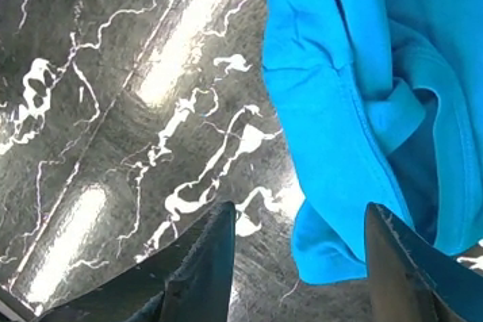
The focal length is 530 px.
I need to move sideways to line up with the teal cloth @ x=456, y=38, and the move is 82 mm to the right.
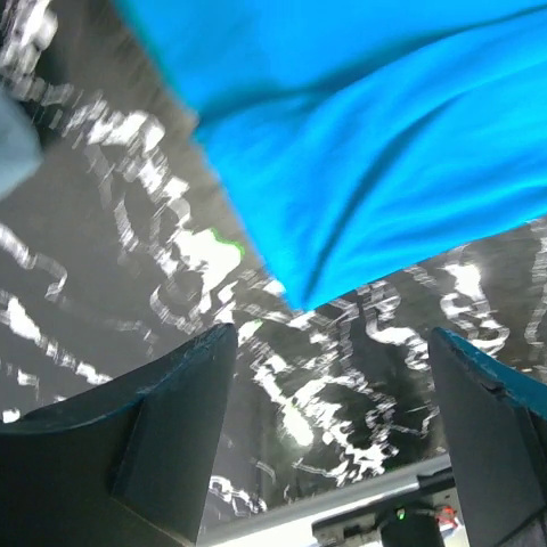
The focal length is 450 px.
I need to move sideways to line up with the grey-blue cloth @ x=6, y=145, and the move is 137 mm to the left.
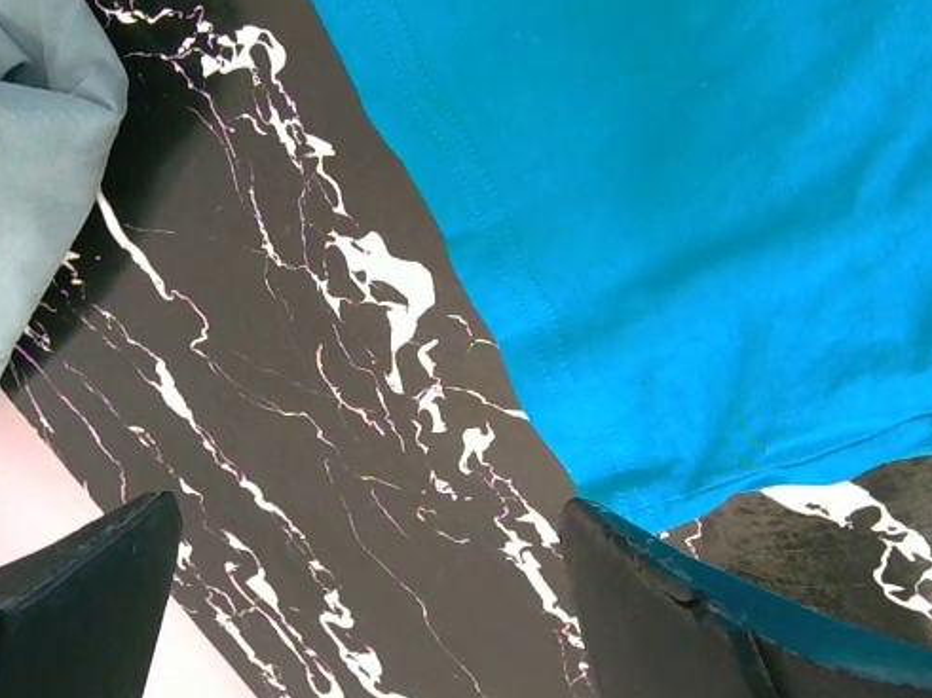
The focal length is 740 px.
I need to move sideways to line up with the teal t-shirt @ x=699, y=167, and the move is 79 mm to the right.
